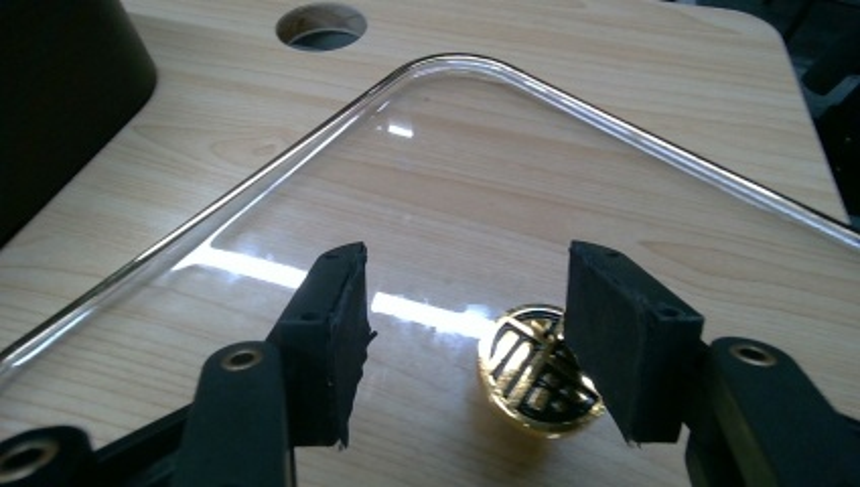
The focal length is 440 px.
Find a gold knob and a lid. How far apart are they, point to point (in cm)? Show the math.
Gold knob: at (528, 378), depth: about 12.2 cm
Lid: at (487, 171), depth: about 18.5 cm
Difference across the image: about 6.8 cm
Depth difference = 18.5 - 12.2 = 6.3 cm
Total distance = sqrt(difference across the image^2 + depth difference^2) = sqrt(6.8^2 + 6.3^2) = 9.3 cm
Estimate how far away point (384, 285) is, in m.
0.15
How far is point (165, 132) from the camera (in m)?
0.19
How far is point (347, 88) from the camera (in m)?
0.21
